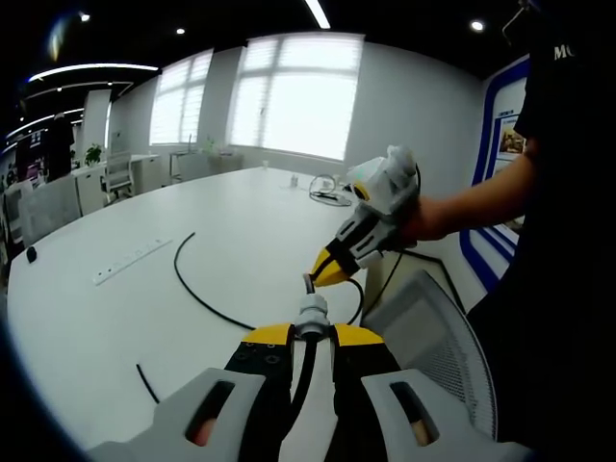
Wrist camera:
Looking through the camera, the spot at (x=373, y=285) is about 1.788 meters away.
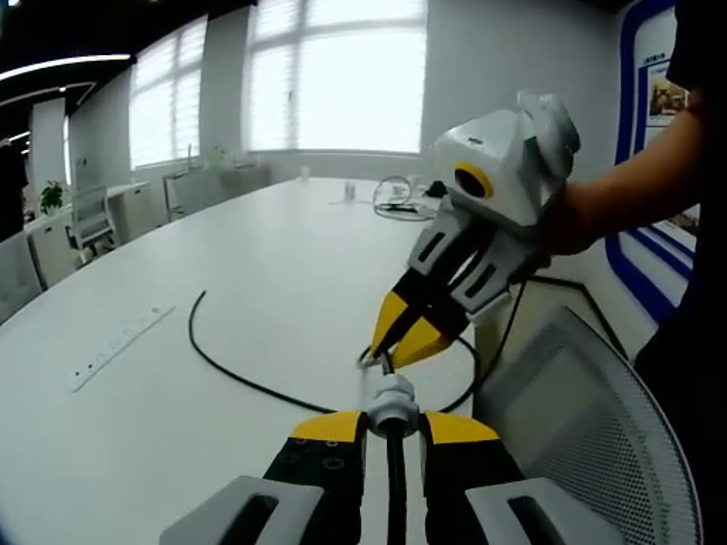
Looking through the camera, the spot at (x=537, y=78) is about 1.582 meters away.
